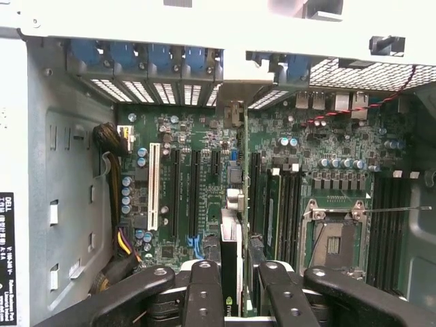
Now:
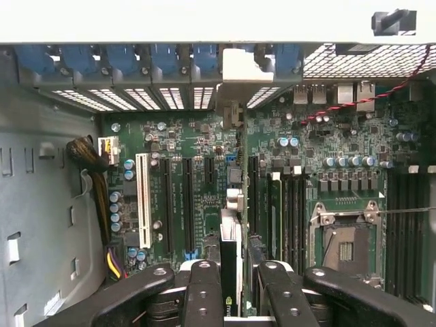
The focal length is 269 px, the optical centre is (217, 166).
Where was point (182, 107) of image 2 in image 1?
[196, 103]
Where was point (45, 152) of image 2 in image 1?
[78, 133]
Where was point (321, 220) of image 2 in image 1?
[313, 215]
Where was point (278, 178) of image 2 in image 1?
[277, 174]
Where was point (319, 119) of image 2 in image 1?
[317, 123]
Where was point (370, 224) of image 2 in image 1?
[356, 221]
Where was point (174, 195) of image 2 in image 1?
[181, 184]
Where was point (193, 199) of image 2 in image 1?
[199, 188]
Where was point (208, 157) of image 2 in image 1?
[215, 150]
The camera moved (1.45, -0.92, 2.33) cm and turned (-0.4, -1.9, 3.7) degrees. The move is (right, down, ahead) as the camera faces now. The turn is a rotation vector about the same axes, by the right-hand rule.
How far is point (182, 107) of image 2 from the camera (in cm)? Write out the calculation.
In image 1: (196, 103)
Lens distortion: small
With the camera's turn undone = (196, 103) rotated by (0.4, 1.9, -3.7) degrees = (201, 102)
Disparity in x = 201 − 182 = 19 px
Pixels from centre = 201 − 217 = -16 px
Depth = (focal length × move right − pixels from centre × move ahead) ÷ disparity = (269 × 1.45 − (-16) × 2.33) ÷ 19 = (390.05 − (-37.28)) ÷ 19 = 427.33 ÷ 19 = 22.5 cm
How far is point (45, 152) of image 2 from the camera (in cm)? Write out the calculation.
In image 1: (78, 133)
Lens distortion: small
With the camera's turn undone = (78, 133) rotated by (0.4, 1.9, -3.7) degrees = (87, 140)
Disparity in x = 87 − 45 = 42 px
Pixels from centre = 87 − 217 = -130 px
Depth = (focal length × move right − pixels from centre × move ahead) ÷ disparity = (269 × 1.45 − (-130) × 2.33) ÷ 42 = (390.05 − (-302.9)) ÷ 42 = 692.95 ÷ 42 = 16.5 cm
